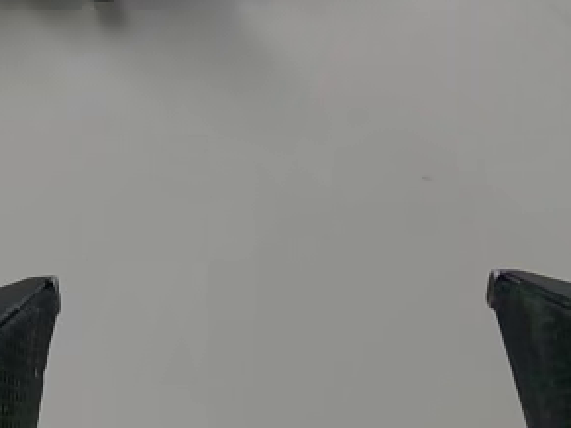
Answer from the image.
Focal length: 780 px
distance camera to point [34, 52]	31.0 cm
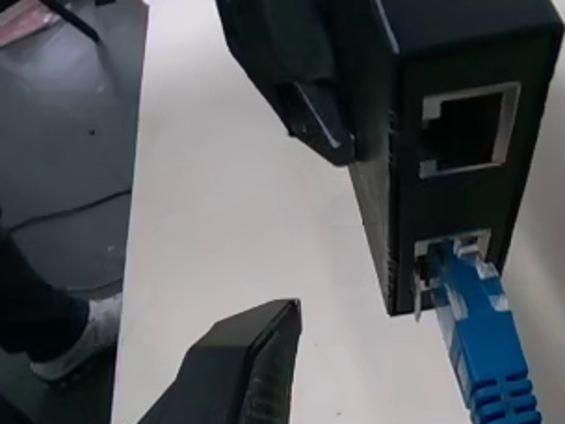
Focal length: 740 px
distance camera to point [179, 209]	28.5 cm
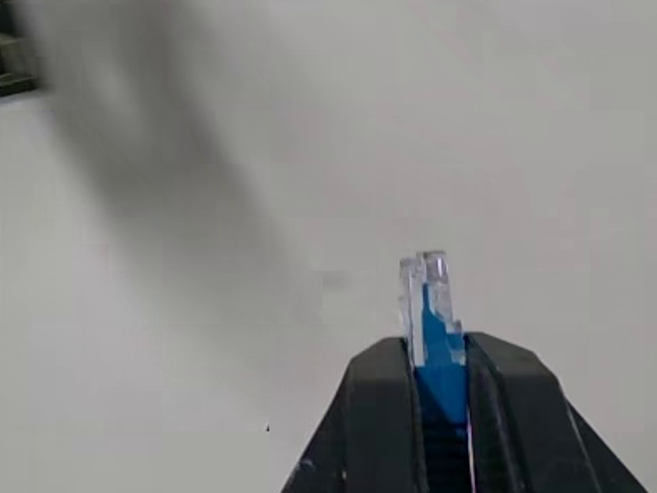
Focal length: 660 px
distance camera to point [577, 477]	6.3 cm
